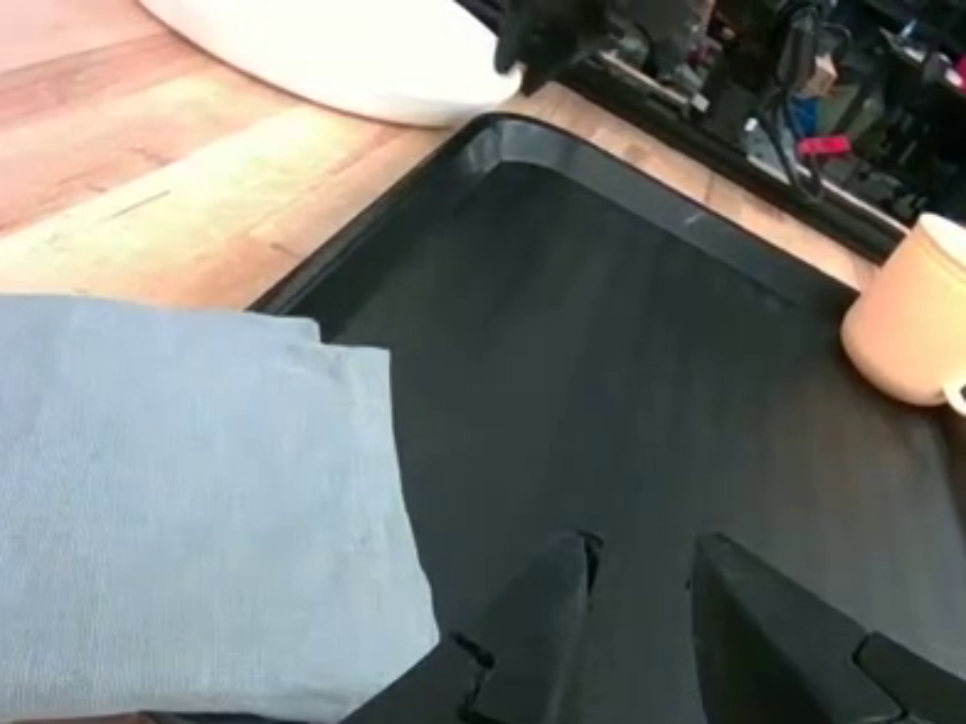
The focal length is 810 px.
- To reach where the peach-orange mug sits, must the grey cloth napkin near [104, 540] move closer to the camera or farther from the camera?
= farther
- Horizontal direction for moving the grey cloth napkin near [104, 540] to the peach-orange mug? (left/right)
= right
- Imagine someone sliding the tray near [637, 405] over to the grey cloth napkin near [104, 540]. Right or left, in the image?
= left
- vertically in the picture, does the tray near [637, 405] go down or up to reach the grey cloth napkin near [104, 540]?
= down
- With respect to the grey cloth napkin near [104, 540], does the peach-orange mug appear down or up in the frame?
= up
- Seen from the camera, does the tray near [637, 405] have to move closer or farther to get over to the grey cloth napkin near [104, 540]?
= closer
